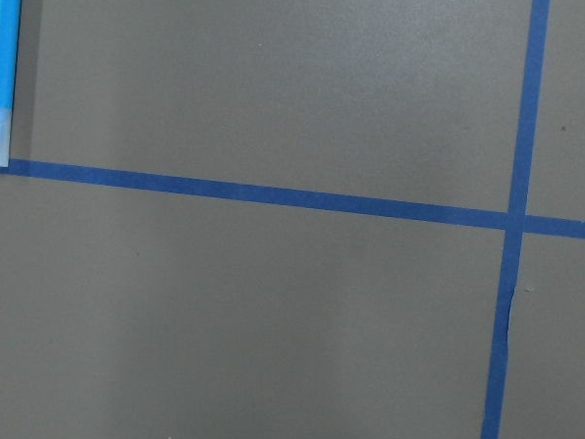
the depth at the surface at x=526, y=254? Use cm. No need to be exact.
Roughly 26 cm from the viewpoint.
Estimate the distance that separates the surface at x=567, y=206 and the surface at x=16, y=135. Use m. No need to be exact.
Straight line: 0.34 m.
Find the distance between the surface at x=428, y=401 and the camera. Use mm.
Maybe 268 mm.
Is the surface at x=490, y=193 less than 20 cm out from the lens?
No.
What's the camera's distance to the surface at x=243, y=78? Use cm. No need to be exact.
It's 27 cm away.
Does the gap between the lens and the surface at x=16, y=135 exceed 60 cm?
No.
